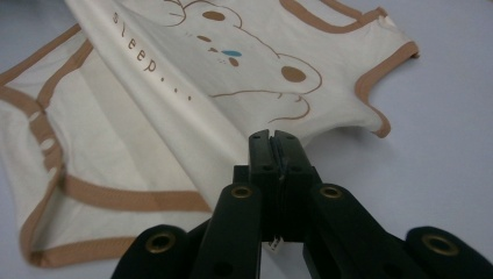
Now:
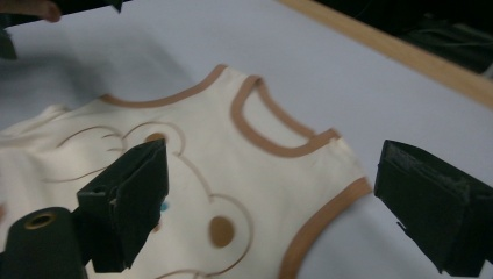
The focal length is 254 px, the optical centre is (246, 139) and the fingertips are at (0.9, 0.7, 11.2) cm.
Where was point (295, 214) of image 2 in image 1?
[355, 69]
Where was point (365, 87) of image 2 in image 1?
out of view
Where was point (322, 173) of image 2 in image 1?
[373, 43]
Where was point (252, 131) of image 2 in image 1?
[303, 14]
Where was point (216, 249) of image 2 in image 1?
[293, 82]
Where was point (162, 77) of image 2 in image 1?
out of view
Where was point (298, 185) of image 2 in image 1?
[352, 51]
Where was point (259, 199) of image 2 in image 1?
[320, 60]
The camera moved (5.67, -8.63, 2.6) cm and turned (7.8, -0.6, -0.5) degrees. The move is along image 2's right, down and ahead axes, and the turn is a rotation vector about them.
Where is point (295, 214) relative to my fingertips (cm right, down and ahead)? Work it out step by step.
Same point in image 1: (355, 69)
Lens distortion: small
Corrected for the turn = (355, 69) rotated by (-7.8, 0.6, 0.5) degrees = (356, 106)
Parallax in y = 106 - 214 = -108 px
Pixels from centre = 106 - 139 = -33 px
Depth = (focal length × move down - pixels from centre × move ahead) / parallax = (254 × (-8.63) - (-33) × 2.6) / (-108) = (-2192.02 - (-85.8)) / (-108) = -2106.22 / (-108) = 19.5 cm
Right of the camera = (x - centre x) × depth / focal length = (295 - 246) × 19.5 / 254 = 3.8 cm
Down from the camera = (y - centre y) × depth / focal length = (214 - 139) × 19.5 / 254 = 5.8 cm
Offset = (right, down, depth) - fingertips = (3.8, 5.8, 19.5) - (0.9, 0.7, 11.2) = (2.9, 5.1, 8.3) cm
Between the fingers? no
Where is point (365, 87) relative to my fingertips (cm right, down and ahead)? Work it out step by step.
Same point in image 1: out of view, so can't triangulate
Estimated depth ≈ 29.6 cm
Right of the camera = (x - centre x) × depth / focal length = (365 - 246) × 29.6 / 254 = 13.9 cm
Down from the camera = (y - centre y) × depth / focal length = (87 - 139) × 29.6 / 254 = -6.1 cm
Offset = (right, down, depth) - fingertips = (13.9, -6.1, 29.6) - (0.9, 0.7, 11.2) = (13.0, -6.8, 18.4) cm
Between the fingers? no
